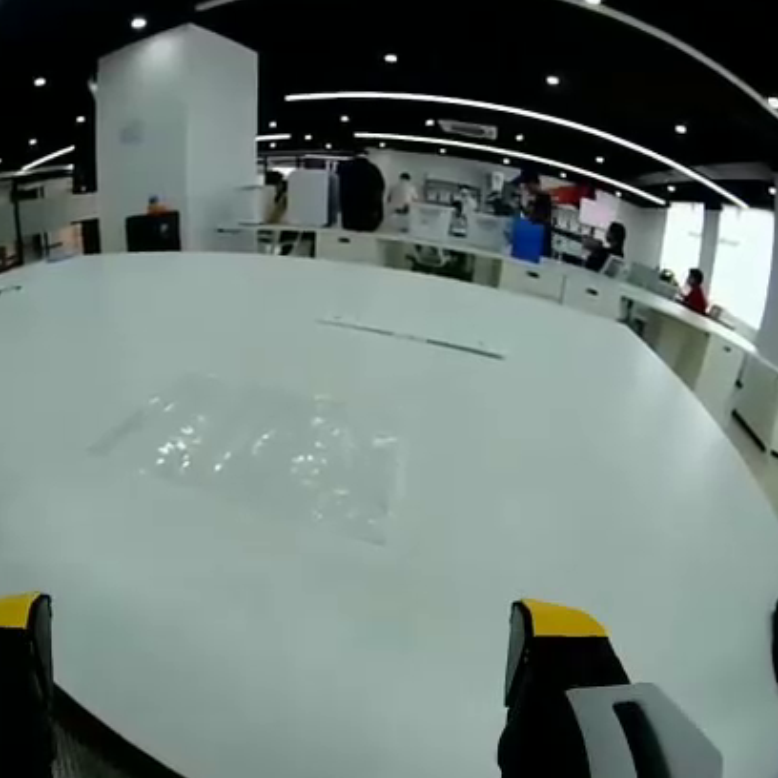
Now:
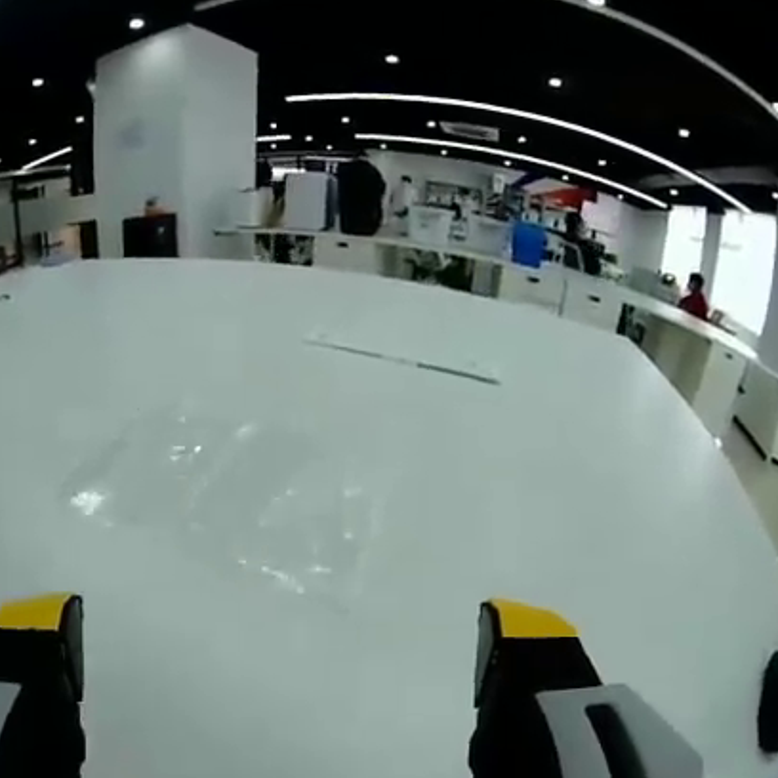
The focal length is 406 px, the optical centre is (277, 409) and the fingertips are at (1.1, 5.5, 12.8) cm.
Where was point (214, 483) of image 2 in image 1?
[239, 442]
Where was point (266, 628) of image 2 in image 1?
[300, 569]
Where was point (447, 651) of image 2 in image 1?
[474, 603]
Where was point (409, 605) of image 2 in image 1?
[435, 548]
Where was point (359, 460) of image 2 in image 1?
[379, 420]
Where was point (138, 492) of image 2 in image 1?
[164, 454]
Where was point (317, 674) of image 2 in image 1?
[354, 609]
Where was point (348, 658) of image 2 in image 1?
[382, 595]
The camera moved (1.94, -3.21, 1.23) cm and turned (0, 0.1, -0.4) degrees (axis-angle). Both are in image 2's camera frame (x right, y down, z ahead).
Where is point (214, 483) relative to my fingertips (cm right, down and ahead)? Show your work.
In image 1: (239, 442)
Lens distortion: small
Without the rotation = (239, 442) rotated by (0, -0.1, 0.4) degrees = (238, 442)
Shift in y = 442 - 483 = -41 px
Pixels from centre = 442 - 409 = 33 px
Depth = (focal length * move down - pixels from centre * move ahead) / shift = (406 * (-3.21) - 33 * 1.23) / (-41) = (-1303.26 - 40.59) / (-41) = -1343.85 / (-41) = 32.8 cm
Right of the camera ~ -5.2 cm
Down from the camera ~ 6.1 cm
Offset = (right, down, depth) - fingertips = (-5.2, 6.1, 32.8) - (1.1, 5.5, 12.8) = (-6.3, 0.6, 20.0) cm
Would the fingertips close on that exact spot? no
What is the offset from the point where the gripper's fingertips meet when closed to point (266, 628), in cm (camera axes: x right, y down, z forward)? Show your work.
In image 1: (300, 569)
Lens distortion: too large to triangulate
Depth ~ 20.5 cm
Right of the camera ~ -0.7 cm
Down from the camera ~ 12.3 cm
Offset = (right, down, depth) - fingertips = (-0.7, 12.3, 20.5) - (1.1, 5.5, 12.8) = (-1.8, 6.8, 7.7) cm
Would the fingertips close on that exact spot? no
